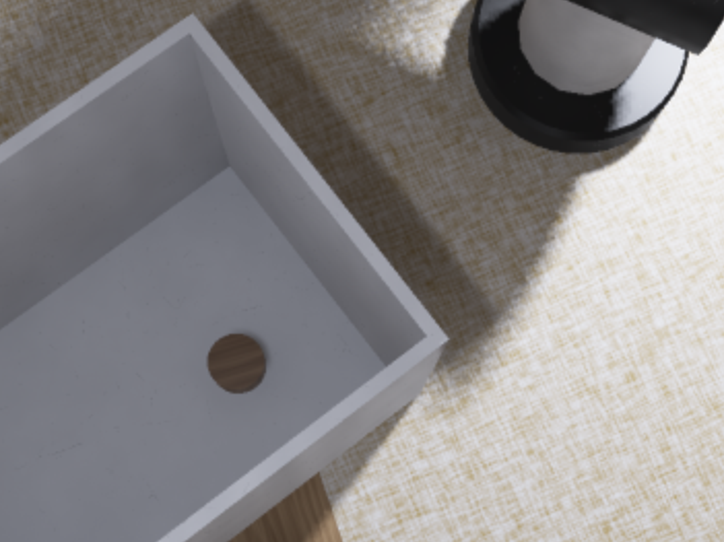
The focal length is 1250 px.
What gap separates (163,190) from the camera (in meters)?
0.780

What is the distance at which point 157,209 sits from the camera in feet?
2.631

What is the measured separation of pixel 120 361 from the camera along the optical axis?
2.611ft

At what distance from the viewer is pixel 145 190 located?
75.8 centimetres

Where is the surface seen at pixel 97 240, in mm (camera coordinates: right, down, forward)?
(-161, -19, 777)

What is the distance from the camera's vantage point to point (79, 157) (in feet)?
2.138

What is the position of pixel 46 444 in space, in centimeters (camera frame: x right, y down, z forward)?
(-19.5, 10.8, 78.4)

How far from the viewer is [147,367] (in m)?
0.795

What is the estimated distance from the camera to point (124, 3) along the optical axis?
85.1cm

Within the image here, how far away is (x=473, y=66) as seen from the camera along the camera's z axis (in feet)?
2.717

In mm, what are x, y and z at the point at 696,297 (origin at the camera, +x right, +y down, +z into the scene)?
(220, 17, 814)

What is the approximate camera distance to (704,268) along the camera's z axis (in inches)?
32.23
